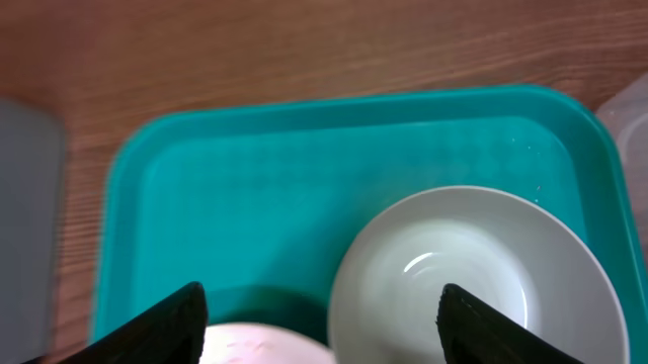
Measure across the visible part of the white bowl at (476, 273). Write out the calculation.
True size ≈ 11.7 cm
Edge pixels: (336, 275), (606, 275)
Apparent size = 606 - 336 = 270 px
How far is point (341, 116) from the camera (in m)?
0.21
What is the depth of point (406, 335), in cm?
18.3
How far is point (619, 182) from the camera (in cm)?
17.7
